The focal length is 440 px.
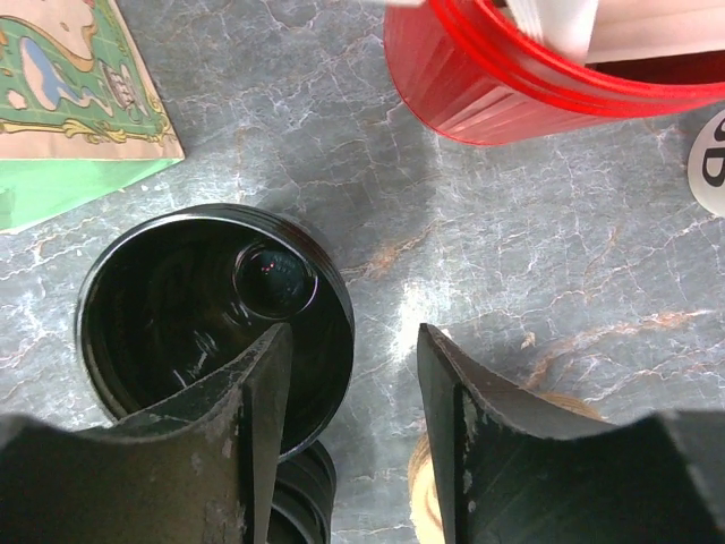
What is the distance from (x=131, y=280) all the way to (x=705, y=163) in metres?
0.261

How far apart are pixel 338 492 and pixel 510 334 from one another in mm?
148

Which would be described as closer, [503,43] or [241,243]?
[503,43]

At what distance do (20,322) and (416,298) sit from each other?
0.234m

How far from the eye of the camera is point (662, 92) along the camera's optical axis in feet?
0.264

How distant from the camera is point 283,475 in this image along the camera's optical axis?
22.8 centimetres

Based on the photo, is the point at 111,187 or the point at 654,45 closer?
the point at 654,45

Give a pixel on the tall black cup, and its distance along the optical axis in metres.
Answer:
[170, 306], 0.178 metres

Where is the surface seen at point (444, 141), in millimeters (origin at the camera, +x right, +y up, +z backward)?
(43, 68, -228)

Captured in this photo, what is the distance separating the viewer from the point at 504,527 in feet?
0.224

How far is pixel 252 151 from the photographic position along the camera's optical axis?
0.233 meters

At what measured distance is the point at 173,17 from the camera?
0.717 feet

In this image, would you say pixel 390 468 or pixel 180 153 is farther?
pixel 390 468

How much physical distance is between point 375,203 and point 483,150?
0.062 m

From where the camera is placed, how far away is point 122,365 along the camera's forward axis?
15.3 cm

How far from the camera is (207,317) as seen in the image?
7.83 inches

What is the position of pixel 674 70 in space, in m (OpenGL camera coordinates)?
(0.068, 0.044, -0.094)

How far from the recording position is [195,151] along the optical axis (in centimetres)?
23.4
